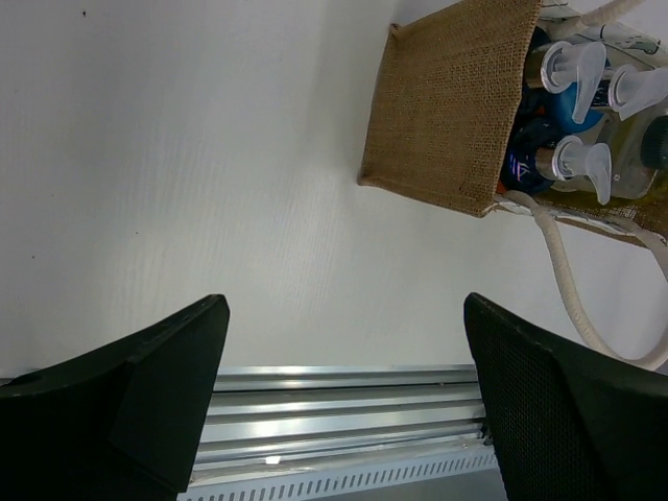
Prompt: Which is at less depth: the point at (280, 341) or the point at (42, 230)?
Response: The point at (42, 230).

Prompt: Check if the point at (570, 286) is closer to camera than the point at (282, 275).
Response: Yes.

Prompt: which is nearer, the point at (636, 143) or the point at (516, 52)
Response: The point at (516, 52).

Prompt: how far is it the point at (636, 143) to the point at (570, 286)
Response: 0.113 m.

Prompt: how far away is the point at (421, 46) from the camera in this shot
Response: 0.309 m.

